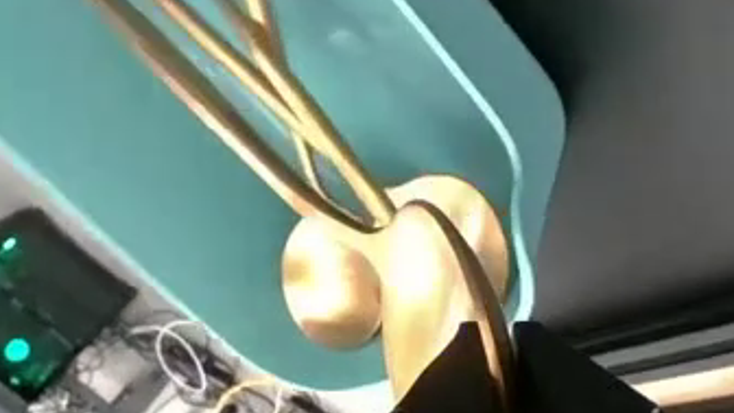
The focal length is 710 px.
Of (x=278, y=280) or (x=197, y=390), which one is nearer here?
(x=278, y=280)

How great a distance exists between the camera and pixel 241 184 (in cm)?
28.6

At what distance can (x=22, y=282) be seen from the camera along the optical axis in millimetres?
2400

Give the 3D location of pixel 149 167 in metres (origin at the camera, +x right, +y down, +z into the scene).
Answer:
(-0.079, -0.014, 0.272)

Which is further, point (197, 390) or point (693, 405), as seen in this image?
point (197, 390)

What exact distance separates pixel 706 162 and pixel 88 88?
217mm

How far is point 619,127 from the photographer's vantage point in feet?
0.74

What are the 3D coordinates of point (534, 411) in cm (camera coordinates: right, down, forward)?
(2.0, 2.5, 8.2)

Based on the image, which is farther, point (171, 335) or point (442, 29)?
point (171, 335)

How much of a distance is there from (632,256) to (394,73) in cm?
11.1

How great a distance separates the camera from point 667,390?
0.903ft

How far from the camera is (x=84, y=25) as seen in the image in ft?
0.90

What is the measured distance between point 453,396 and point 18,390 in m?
2.53

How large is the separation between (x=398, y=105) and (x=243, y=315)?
99 mm

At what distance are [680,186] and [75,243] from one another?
2543mm

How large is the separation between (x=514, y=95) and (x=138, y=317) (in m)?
2.63

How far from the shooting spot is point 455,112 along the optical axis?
0.25 metres

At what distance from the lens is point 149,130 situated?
0.903ft

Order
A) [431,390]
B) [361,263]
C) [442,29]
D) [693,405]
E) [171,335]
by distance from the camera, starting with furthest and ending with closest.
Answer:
[171,335]
[693,405]
[361,263]
[442,29]
[431,390]

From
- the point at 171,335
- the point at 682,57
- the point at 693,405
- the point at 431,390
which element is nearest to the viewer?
the point at 431,390

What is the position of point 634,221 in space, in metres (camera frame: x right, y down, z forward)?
(0.097, 0.005, 0.247)

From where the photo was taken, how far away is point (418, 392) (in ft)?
0.26

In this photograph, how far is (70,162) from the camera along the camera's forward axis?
0.26m
